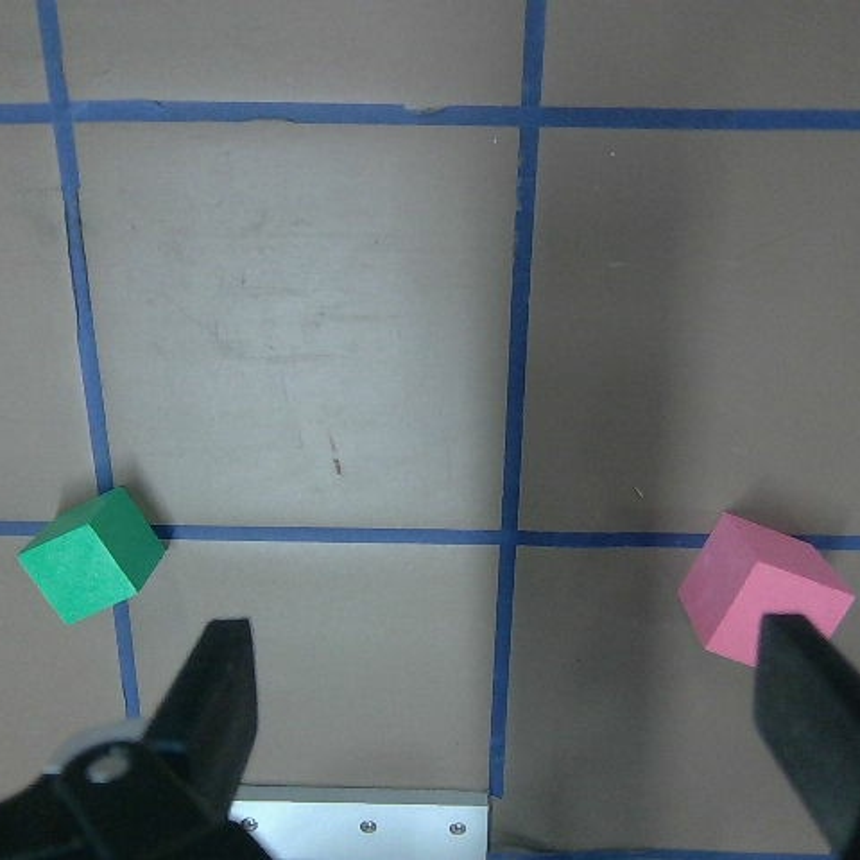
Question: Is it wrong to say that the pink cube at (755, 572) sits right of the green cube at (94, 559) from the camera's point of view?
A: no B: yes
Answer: A

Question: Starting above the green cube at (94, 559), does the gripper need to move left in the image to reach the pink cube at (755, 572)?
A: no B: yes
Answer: A

